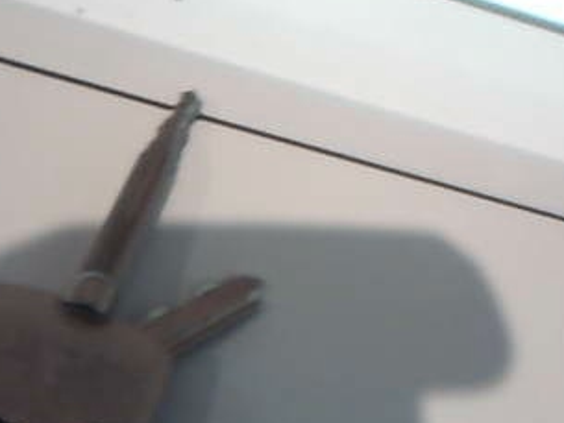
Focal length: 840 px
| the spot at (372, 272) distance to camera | 5.7 in |
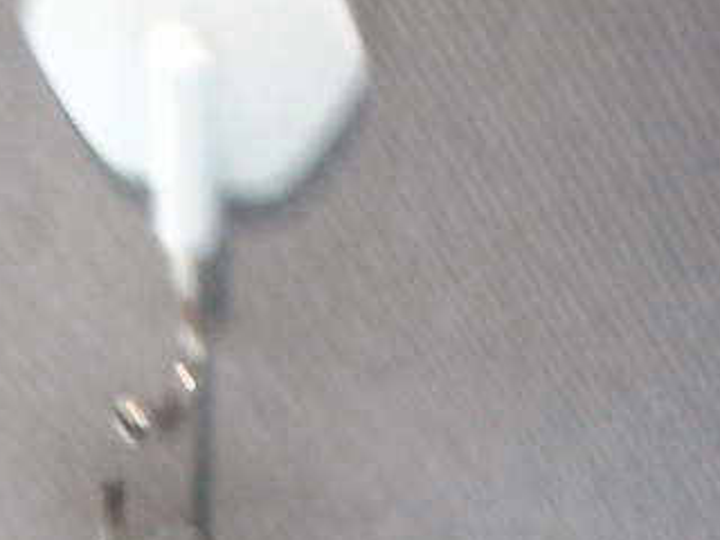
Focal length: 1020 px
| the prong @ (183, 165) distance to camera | 4.0 in |
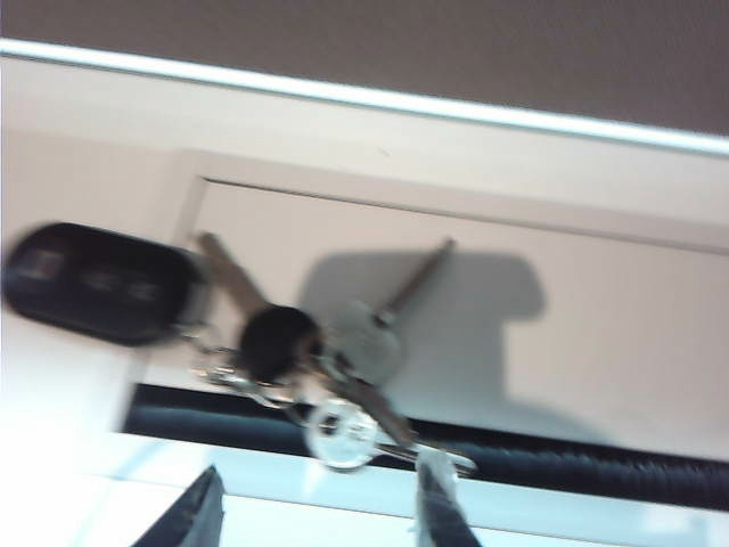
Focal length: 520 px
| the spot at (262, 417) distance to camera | 6.8 in |
